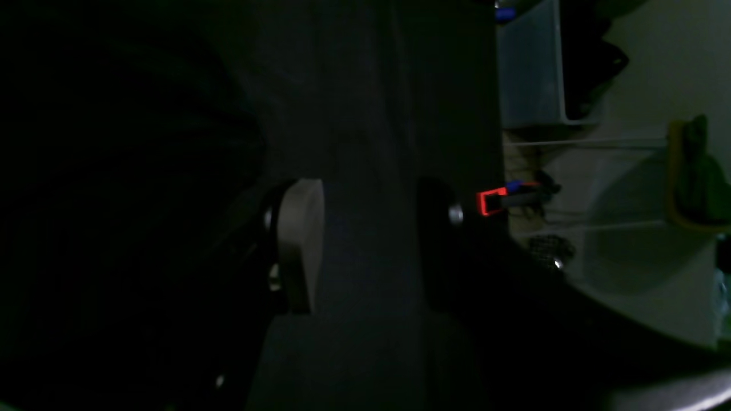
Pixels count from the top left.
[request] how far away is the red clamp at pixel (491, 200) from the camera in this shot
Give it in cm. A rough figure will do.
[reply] It's 39cm away.
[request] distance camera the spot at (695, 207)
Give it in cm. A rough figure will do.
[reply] Estimated at 100cm.
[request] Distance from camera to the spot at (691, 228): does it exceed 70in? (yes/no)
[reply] No
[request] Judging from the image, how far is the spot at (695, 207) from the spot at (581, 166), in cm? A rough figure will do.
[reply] It comes to 73cm.
